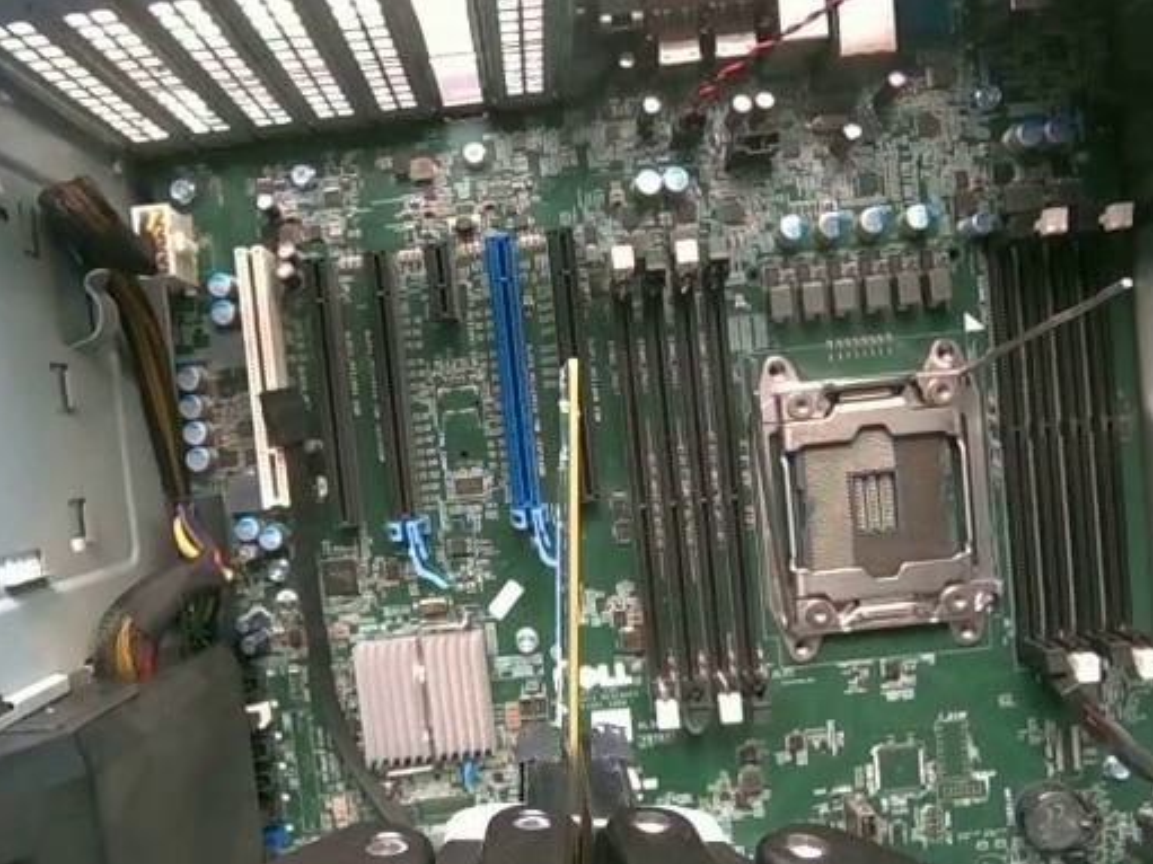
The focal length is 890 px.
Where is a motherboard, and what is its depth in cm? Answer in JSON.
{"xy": [838, 517], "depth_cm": 29.6}
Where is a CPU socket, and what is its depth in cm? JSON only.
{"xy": [872, 461], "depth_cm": 29.5}
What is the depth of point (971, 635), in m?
0.299
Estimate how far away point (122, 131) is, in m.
0.278
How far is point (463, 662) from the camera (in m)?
0.299
